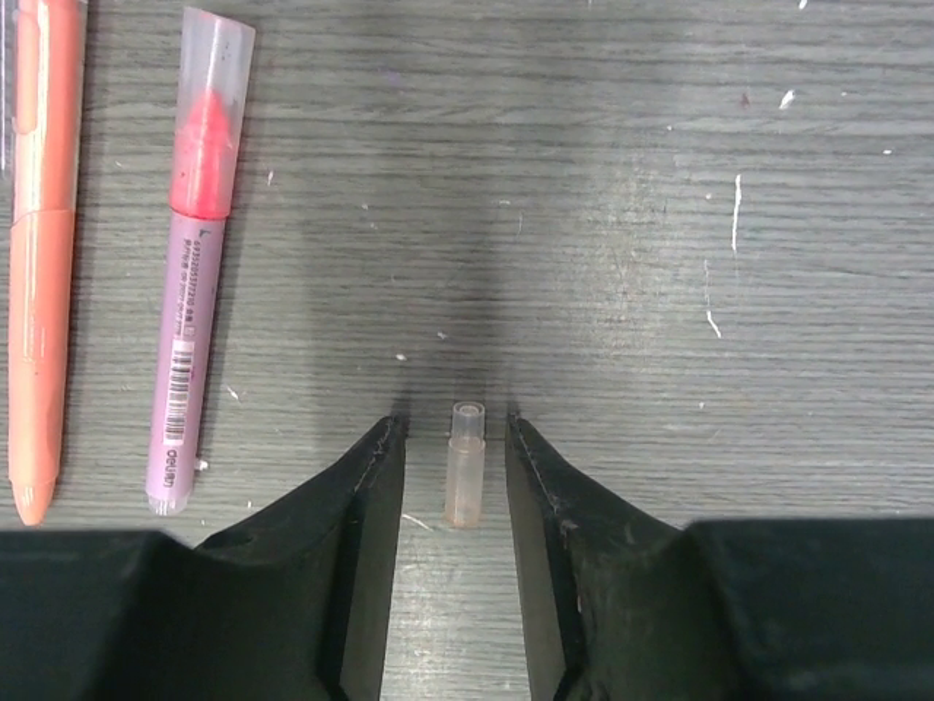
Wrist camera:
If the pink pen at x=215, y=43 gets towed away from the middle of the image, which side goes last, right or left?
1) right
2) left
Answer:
1
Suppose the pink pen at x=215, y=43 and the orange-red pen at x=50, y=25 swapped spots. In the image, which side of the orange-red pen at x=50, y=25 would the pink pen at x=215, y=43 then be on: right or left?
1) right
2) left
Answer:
2
